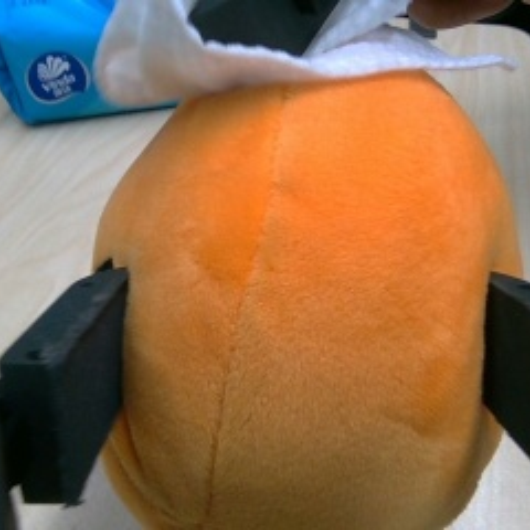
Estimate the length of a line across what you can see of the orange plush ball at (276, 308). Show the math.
Physical size ≈ 6.2 cm
Opposite edges: (127, 317), (484, 297)
Apparent size = √((484 − 127)² + (317 − 297)²) = 358 px
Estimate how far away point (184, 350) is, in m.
0.077
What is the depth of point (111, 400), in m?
0.081
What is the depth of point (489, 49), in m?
0.363
